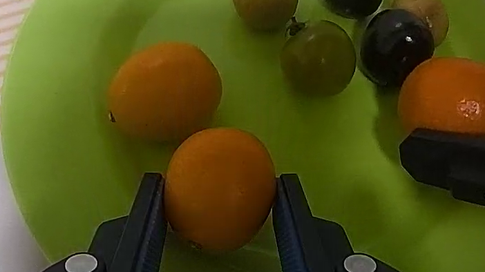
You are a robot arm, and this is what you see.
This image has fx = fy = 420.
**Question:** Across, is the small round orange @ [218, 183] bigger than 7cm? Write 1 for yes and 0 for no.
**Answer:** 0

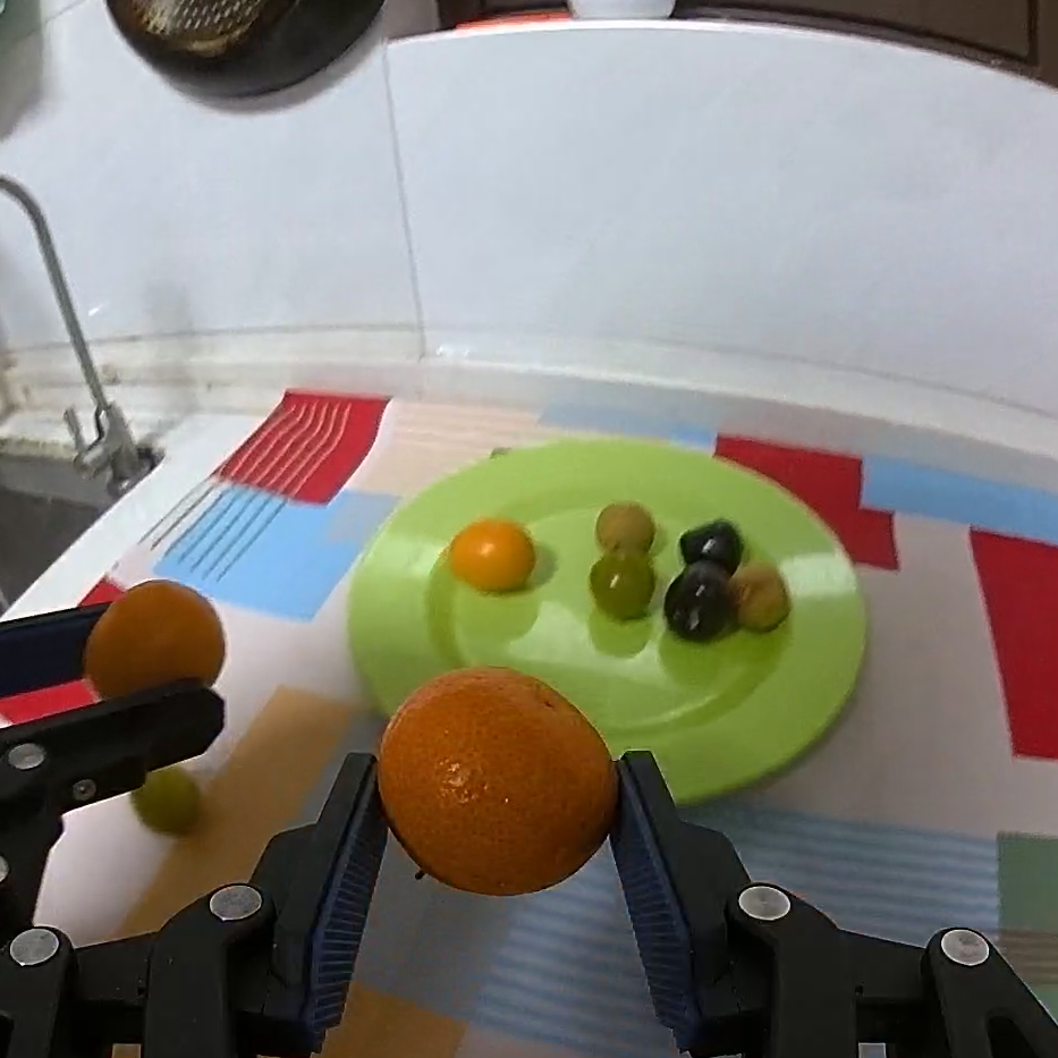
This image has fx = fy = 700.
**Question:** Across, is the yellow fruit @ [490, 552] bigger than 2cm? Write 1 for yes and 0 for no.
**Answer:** 1

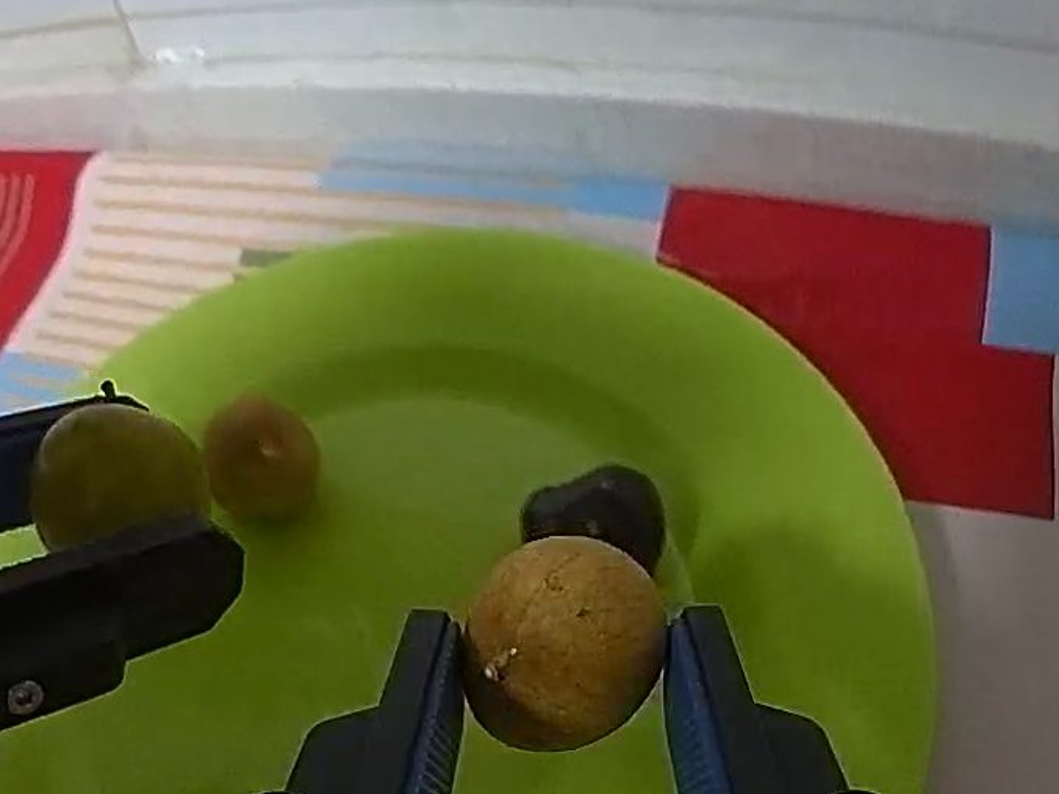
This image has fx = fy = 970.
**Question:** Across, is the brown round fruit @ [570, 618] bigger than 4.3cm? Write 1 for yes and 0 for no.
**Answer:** 0

